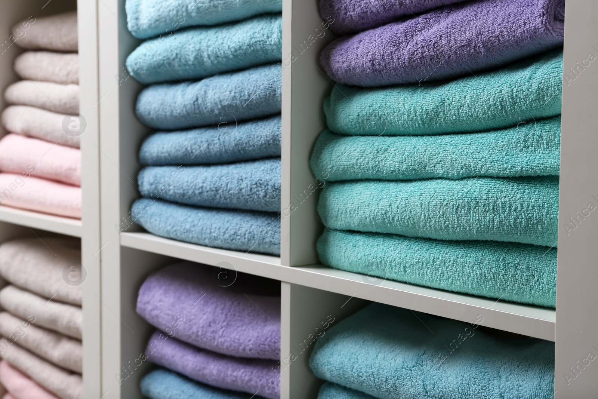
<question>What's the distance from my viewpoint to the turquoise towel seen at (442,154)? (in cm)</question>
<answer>I'd estimate 76.0 centimeters.</answer>
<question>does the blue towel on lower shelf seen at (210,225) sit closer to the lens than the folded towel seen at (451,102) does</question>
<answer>No</answer>
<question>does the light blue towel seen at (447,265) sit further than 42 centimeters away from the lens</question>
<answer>Yes</answer>
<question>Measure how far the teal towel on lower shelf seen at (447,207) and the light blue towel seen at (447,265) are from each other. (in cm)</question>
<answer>~6.4 centimeters</answer>
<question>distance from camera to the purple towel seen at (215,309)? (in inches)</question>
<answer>Depth: 40.0 inches.</answer>
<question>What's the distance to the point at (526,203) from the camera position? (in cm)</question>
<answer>Depth: 69.3 centimeters.</answer>
